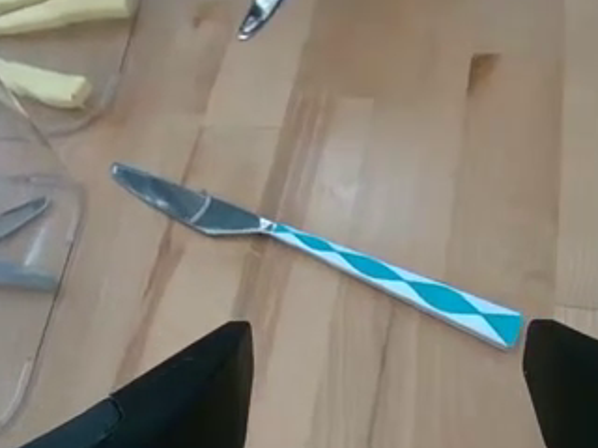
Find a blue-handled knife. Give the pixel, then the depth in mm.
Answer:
[326, 254], 274 mm

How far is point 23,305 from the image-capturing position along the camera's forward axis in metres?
0.303

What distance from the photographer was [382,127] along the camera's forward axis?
0.309m

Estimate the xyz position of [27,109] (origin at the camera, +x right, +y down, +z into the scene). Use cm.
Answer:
(-16.5, -6.9, 37.8)

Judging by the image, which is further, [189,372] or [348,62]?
[348,62]

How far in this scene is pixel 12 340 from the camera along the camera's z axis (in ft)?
0.963

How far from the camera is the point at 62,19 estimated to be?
39.9 centimetres

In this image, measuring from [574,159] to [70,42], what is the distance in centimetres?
31.4

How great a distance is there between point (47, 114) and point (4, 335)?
0.462 feet

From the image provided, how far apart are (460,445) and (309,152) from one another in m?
0.160

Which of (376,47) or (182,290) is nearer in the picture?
(182,290)

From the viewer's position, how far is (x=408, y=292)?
25.4 cm

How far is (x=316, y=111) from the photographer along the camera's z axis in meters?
0.325

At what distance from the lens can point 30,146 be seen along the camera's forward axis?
35.9 cm

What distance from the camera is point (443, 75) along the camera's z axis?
1.040 ft

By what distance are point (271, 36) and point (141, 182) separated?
11.6cm

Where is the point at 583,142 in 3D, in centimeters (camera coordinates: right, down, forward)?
(13.4, -3.8, 27.8)

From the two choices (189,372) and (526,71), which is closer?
(189,372)
